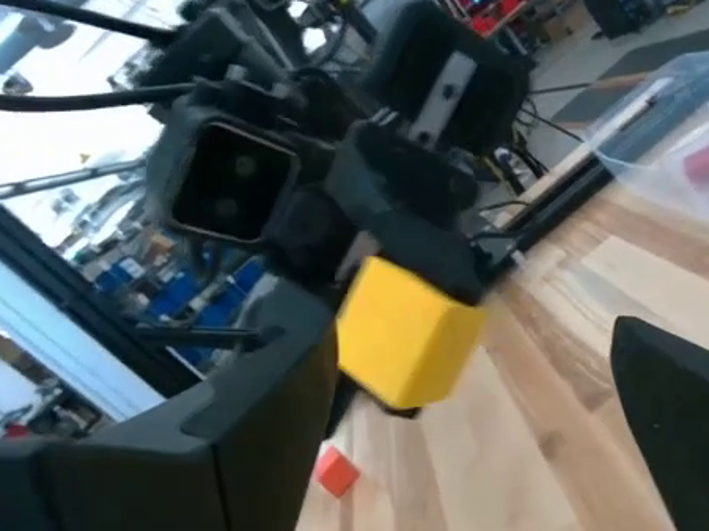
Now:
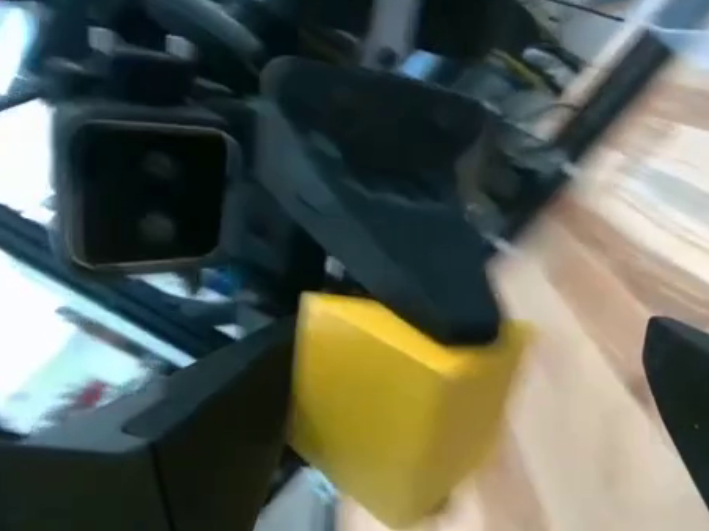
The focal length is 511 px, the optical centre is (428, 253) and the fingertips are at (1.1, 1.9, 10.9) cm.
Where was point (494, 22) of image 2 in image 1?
[498, 130]
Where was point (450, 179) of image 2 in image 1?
[452, 224]
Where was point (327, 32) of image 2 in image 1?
[370, 107]
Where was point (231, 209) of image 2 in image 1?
[280, 209]
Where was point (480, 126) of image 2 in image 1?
[476, 196]
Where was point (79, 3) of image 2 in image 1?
[193, 46]
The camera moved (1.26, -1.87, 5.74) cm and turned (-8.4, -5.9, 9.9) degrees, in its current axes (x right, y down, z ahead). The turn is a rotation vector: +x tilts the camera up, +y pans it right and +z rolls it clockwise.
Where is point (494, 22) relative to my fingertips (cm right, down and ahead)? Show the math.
Match in image 1: (498, 130)
Lens distortion: too large to triangulate
Depth ≈ 13.7 cm
Right of the camera = (x − centre x) × depth / focal length = (494 − 428) × 13.7 / 511 = 1.8 cm
Down from the camera = (y − centre y) × depth / focal length = (22 − 253) × 13.7 / 511 = -6.2 cm
From the fingertips = (right, down, depth) − fingertips = (1.8, -6.2, 13.7) − (1.1, 1.9, 10.9) = (0.7, -8.1, 2.8) cm
Between the fingers? no
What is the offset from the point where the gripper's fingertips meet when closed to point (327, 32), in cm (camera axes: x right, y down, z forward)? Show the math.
Match in image 1: (370, 107)
Lens distortion: small
With the camera's turn undone = (370, 107) rotated by (8.4, 5.9, -9.9) degrees = (389, 32)
Parallax in x = 389 − 327 = 62 px
Pixels from centre = 389 − 428 = -39 px
Depth = (focal length × move right − pixels from centre × move ahead) / parallax = (511 × 1.26 − (-39) × 5.74) / 62 = (643.86 − (-223.86)) / 62 = 867.72 / 62 = 14.0 cm
Right of the camera = (x − centre x) × depth / focal length = (327 − 428) × 14.0 / 511 = -2.8 cm
Down from the camera = (y − centre y) × depth / focal length = (32 − 253) × 14.0 / 511 = -6.1 cm
From the fingertips = (right, down, depth) − fingertips = (-2.8, -6.1, 14.0) − (1.1, 1.9, 10.9) = (-3.9, -8.0, 3.1) cm
Between the fingers? no
